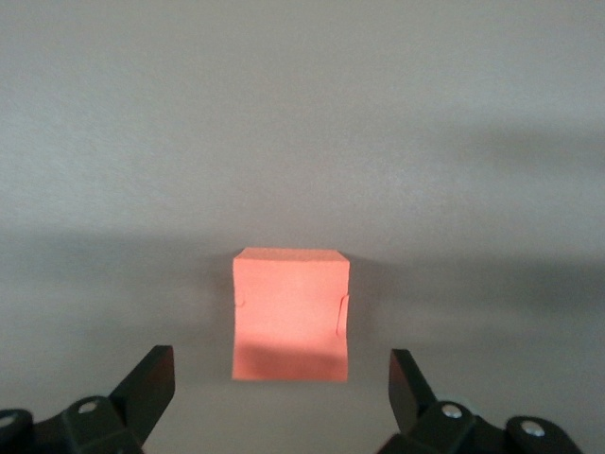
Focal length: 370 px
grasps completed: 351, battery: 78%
<question>From the camera's viewpoint, is point (x=317, y=315) closer in than point (x=194, y=129)?</question>
<answer>Yes.</answer>
<question>Compare the depth of point (x=289, y=383) and the orange block at pixel (x=290, y=314). Which is farther? Reply in plain English.</question>
<answer>In this photo, of point (x=289, y=383) and the orange block at pixel (x=290, y=314), the more distant one is point (x=289, y=383).</answer>
<question>Report the depth value at point (x=469, y=282). A rough figure will do. Reply in plain English.</question>
<answer>Seen from the camera, point (x=469, y=282) lies at a depth of 24cm.</answer>
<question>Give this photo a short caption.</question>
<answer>Coral block between gripper fingers</answer>
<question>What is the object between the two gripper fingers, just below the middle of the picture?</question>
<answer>It is a pinkish-orange block.</answer>
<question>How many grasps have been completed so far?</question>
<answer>351 grasps have been completed.</answer>
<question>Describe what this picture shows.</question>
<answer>A pinkish-orange block sits on a plain grey surface, with two black gripper fingers reaching in from the bottom corners.</answer>
